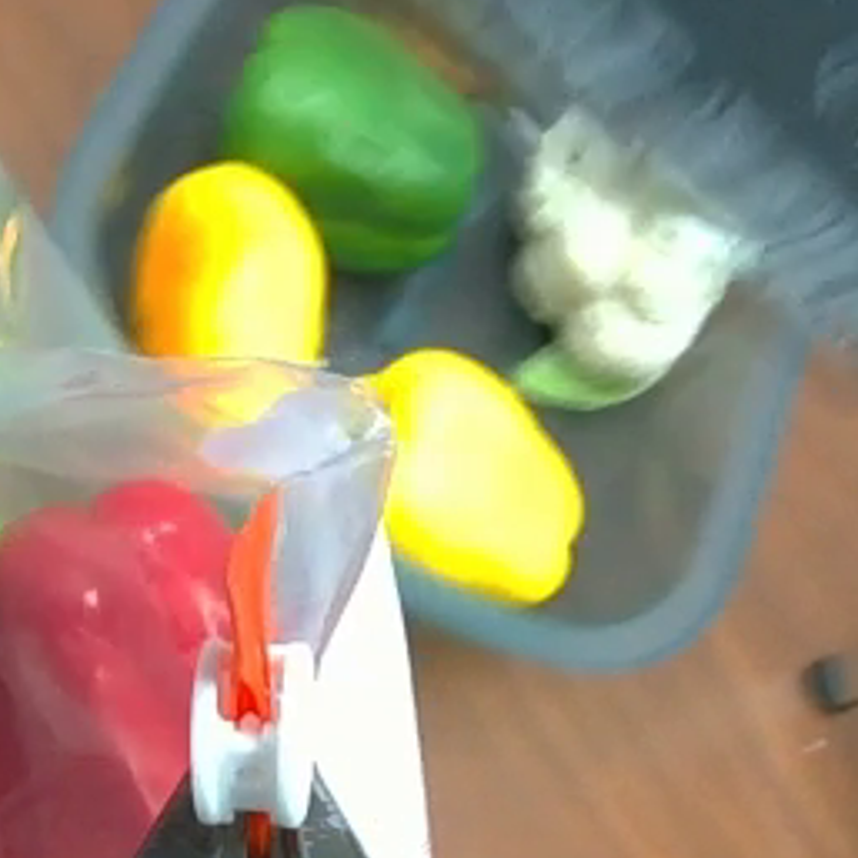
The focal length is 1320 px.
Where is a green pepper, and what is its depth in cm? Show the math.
Pixel: (345, 115)
Endpoints: (258, 41), (452, 235)
Size in the image = sqrt((452 - 258)^2 + (235 - 41)^2) = 274 px
Physical size: about 9.3 cm
Depth = focal length * physical size / size in the image = 1320 * 9.3 / 274 = 44.8 cm
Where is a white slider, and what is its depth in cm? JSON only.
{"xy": [255, 766], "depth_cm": 11.8}
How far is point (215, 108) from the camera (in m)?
0.462
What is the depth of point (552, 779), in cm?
47.0
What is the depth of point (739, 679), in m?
0.518
